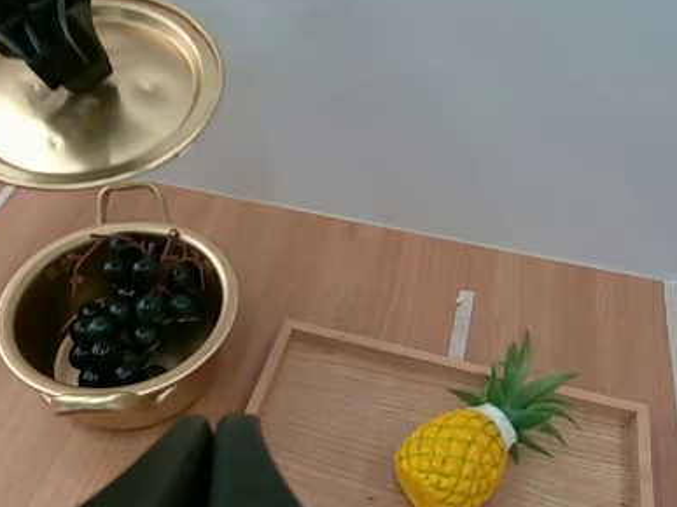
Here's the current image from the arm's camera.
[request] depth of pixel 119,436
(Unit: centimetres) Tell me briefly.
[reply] Pixel 119,436 sits about 46.5 centimetres away.
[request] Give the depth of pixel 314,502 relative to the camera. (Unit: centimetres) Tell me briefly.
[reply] The camera is 42.6 centimetres from pixel 314,502.
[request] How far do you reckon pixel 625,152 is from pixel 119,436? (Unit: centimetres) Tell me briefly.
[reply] Looks like 42.0 centimetres.
